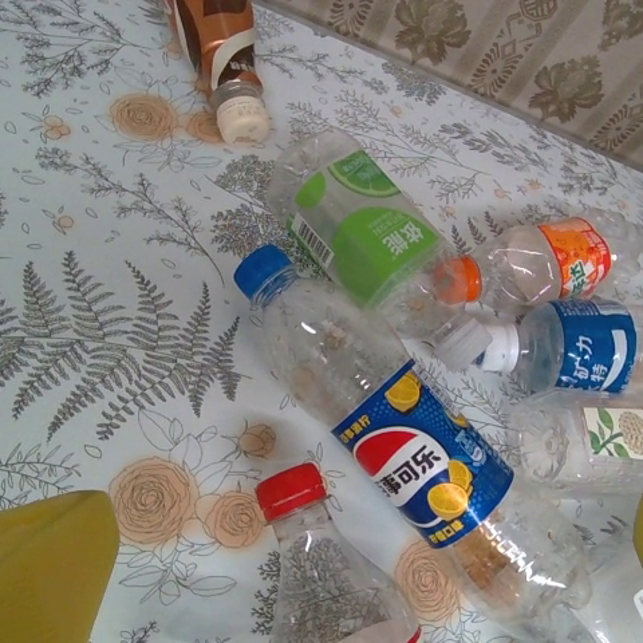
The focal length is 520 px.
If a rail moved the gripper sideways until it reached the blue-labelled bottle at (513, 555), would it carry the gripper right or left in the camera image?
right
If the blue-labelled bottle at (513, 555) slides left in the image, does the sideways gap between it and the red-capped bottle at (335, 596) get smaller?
yes
